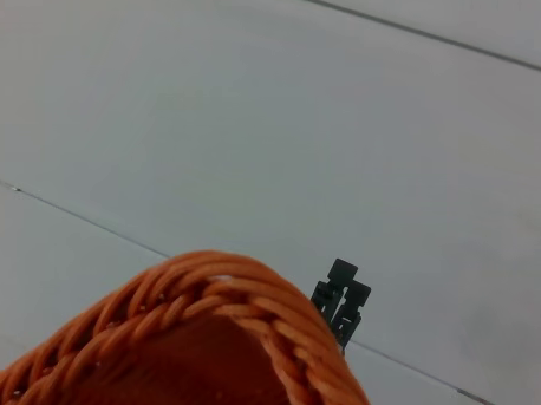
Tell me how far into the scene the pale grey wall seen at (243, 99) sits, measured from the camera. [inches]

roughly 26.6 inches

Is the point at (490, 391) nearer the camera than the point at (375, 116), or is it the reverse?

the point at (375, 116)

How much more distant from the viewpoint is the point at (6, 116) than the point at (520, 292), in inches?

roughly 6.6 inches

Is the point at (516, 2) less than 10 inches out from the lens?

no

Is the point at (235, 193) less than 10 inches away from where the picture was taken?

no

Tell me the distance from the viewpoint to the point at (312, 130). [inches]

roughly 26.2 inches

